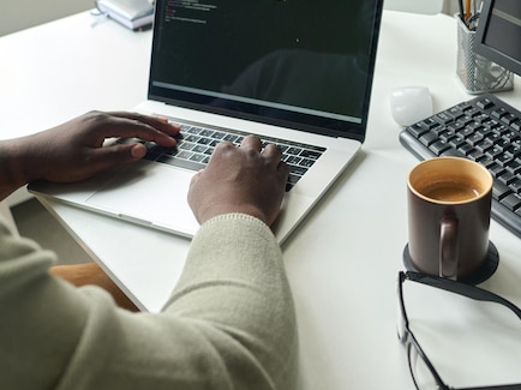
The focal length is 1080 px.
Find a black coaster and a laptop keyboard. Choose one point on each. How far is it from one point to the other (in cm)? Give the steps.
Black coaster: pixel (471, 277), depth ~ 106.5 cm
Laptop keyboard: pixel (214, 136), depth ~ 128.4 cm
Offset across the image ~ 32.1 cm
Depth offset = 128.4 - 106.5 = 21.9 cm
Total distance = sqrt(offset across the image**2 + depth offset**2) = sqrt(32.1**2 + 21.9**2) = 38.9 cm
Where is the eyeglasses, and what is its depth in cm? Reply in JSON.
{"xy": [426, 367], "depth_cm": 97.5}
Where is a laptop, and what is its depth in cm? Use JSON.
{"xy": [250, 72], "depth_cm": 130.9}
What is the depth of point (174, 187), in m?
1.203
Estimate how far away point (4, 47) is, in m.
1.609
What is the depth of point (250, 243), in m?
1.035
